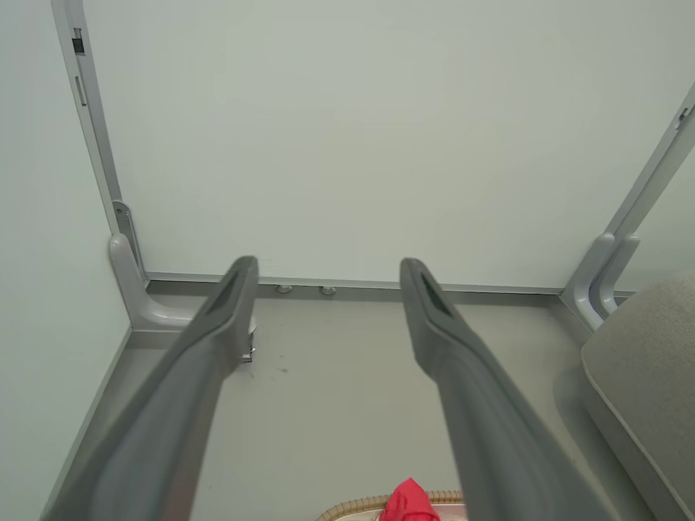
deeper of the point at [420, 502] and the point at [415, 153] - The point at [415, 153].
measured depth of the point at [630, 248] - 31 inches.
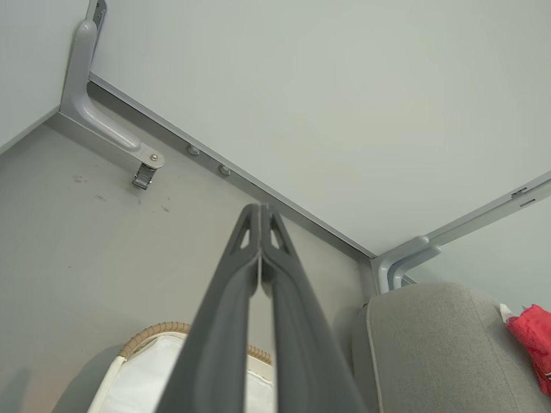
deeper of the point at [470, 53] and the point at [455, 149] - The point at [455, 149].
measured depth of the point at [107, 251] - 19 inches.
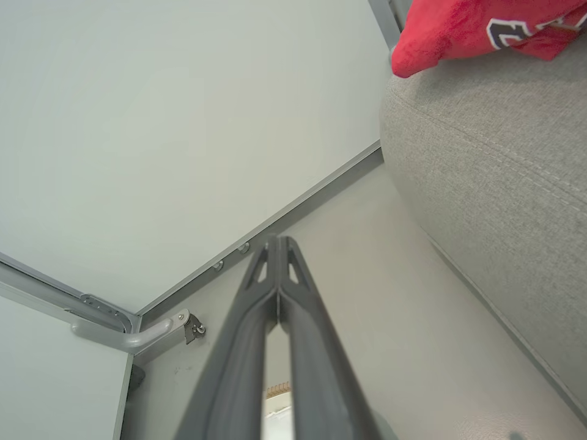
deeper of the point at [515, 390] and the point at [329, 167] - The point at [329, 167].
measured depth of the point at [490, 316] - 18 inches.
